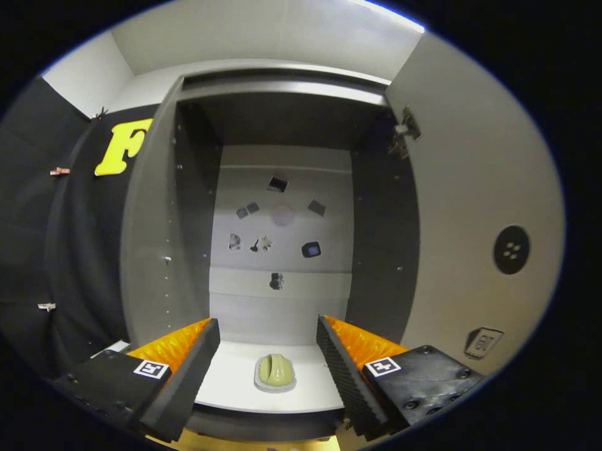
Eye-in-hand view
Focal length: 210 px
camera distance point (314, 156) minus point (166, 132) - 304 mm
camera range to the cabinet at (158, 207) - 232 mm
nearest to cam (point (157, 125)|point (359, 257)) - point (157, 125)
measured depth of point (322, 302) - 467 mm
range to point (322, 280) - 475 mm
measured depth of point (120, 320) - 447 mm
